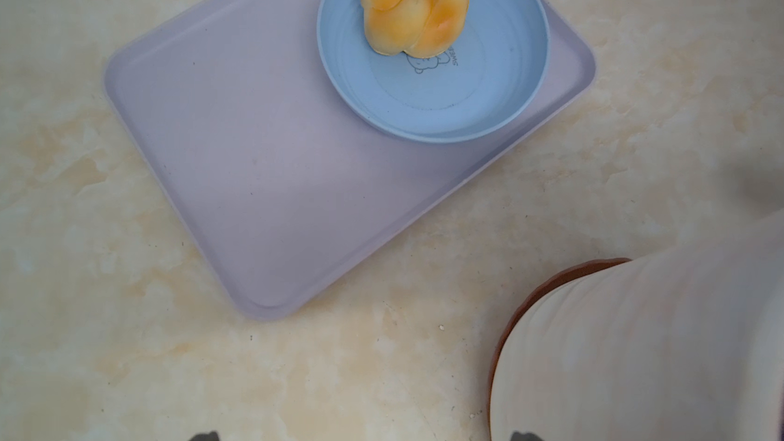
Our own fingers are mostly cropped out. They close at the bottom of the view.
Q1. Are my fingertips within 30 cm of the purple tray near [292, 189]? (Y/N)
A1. Y

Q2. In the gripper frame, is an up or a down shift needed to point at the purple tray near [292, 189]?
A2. up

